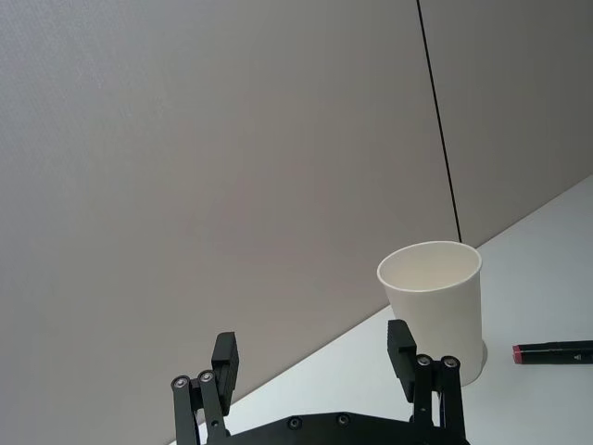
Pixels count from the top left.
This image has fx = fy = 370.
Which is nearer to the camera, would you say: pixel [108, 265] or pixel [561, 93]? pixel [108, 265]
So how far away from us is pixel [189, 72] in this picture in millimeters? No need to be exact. 327 millimetres
Which one is more distant from the lens: pixel [210, 114] or pixel [364, 51]? pixel [364, 51]
Estimate the camera's range to pixel [390, 274]. Give it in millimeters. No need to be exact. 346 millimetres
Tell me the distance from the viewpoint to pixel [245, 135]. Give it in millimeters. No need to be exact. 358 millimetres
Report the point-to-point distance between pixel [245, 135] and pixel [390, 274]. Give it in millimeters. No need to be exact. 194 millimetres
